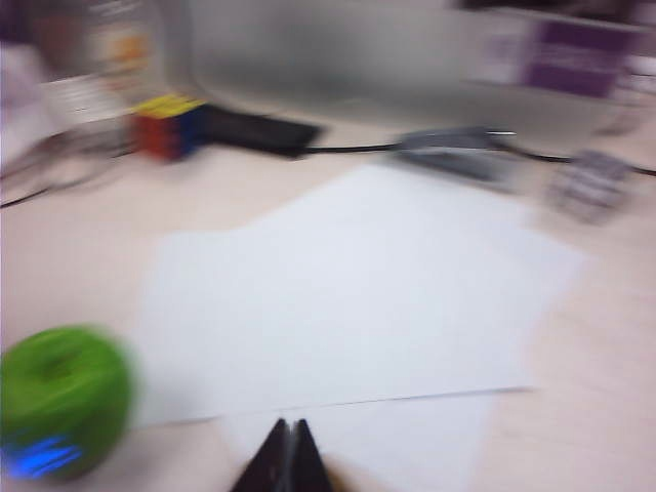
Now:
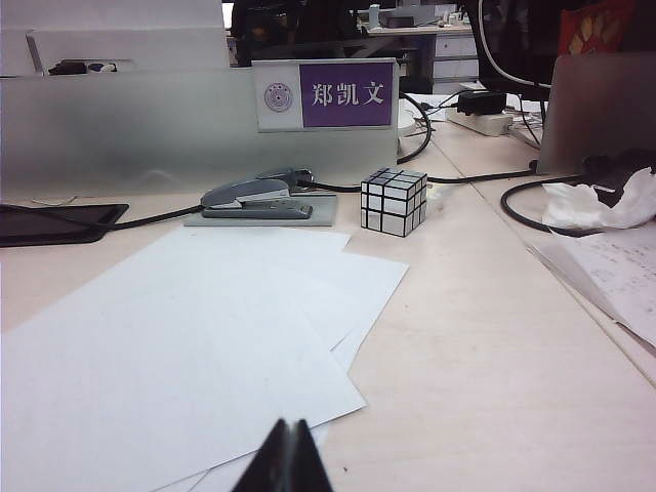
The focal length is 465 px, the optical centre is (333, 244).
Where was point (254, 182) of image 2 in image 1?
[453, 135]
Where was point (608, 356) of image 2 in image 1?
out of view
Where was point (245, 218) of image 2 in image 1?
[435, 168]
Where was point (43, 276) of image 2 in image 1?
[262, 185]
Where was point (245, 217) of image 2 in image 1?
[435, 166]
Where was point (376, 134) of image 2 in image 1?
[591, 106]
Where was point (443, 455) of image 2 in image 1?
[615, 458]
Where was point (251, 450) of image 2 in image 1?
[443, 397]
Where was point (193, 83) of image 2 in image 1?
[416, 20]
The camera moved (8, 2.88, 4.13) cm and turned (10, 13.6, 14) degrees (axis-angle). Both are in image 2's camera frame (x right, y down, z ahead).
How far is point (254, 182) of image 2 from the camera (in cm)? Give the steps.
In image 1: (453, 135)
Lens distortion: small
Corrected for the turn = (453, 135) rotated by (-10, -13.6, -14) degrees = (321, 208)
Disparity in x = 321 - 254 = 67 px
Pixels from centre = 321 - 333 = -12 px
Depth = (focal length * move right - pixels from centre * move ahead) / disparity = (465 * 8 - (-12) * 4.13) / 67 = (3720 - (-49.56)) / 67 = 3769.56 / 67 = 56.3 cm
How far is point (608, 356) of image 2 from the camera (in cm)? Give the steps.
In image 1: out of view, so can't triangulate
Estimated depth ≈ 34.2 cm
